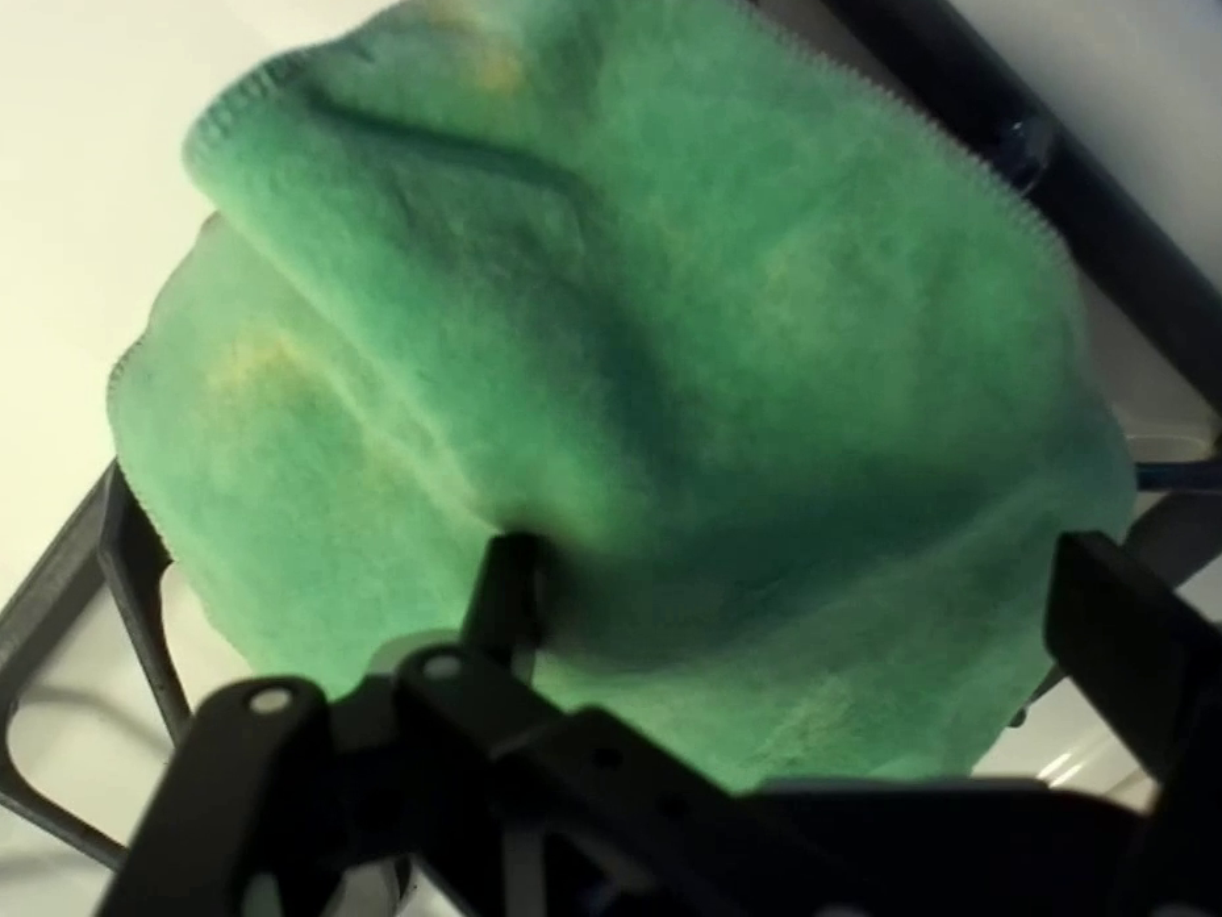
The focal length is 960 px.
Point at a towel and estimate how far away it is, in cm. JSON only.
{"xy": [613, 296], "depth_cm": 15.5}
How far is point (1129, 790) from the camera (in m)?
0.313
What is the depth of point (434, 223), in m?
0.143
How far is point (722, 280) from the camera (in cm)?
15.8
